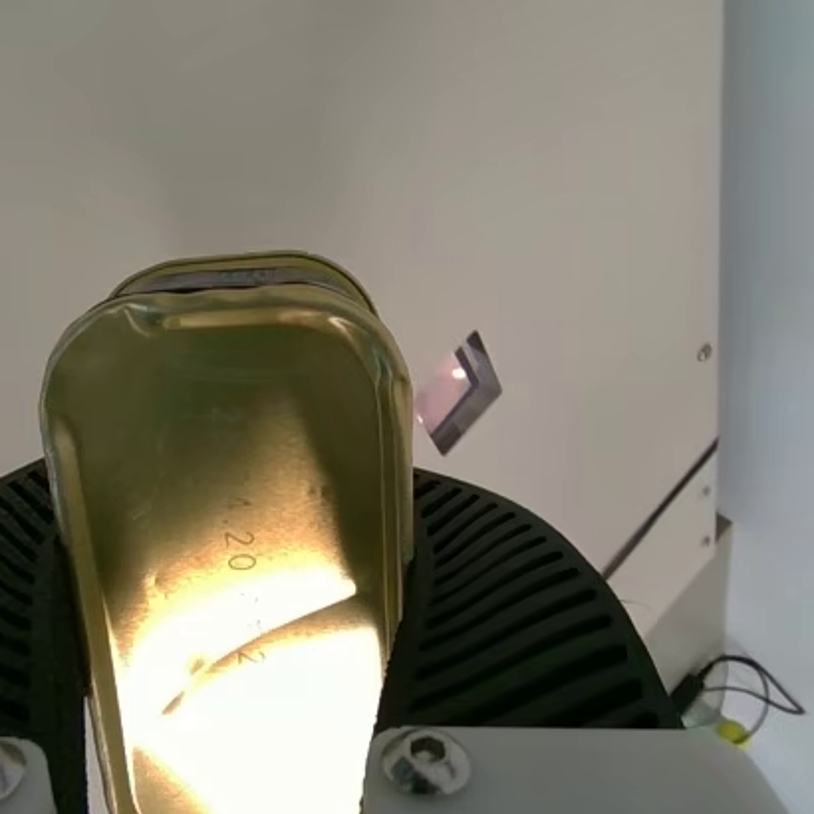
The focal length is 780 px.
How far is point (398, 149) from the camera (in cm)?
30.0
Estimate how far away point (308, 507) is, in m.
0.104
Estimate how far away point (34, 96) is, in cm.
20.7
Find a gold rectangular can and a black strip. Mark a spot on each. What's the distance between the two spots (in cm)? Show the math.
Gold rectangular can: pixel (231, 411), depth ≈ 10.0 cm
Black strip: pixel (636, 537), depth ≈ 73.1 cm
Difference across the image ≈ 33.0 cm
Depth difference = 73.1 − 10.0 = 63.1 cm
Straight-line distance = √(difference across the image² + depth difference²) = √(33.0² + 63.1²) = 71.2 cm
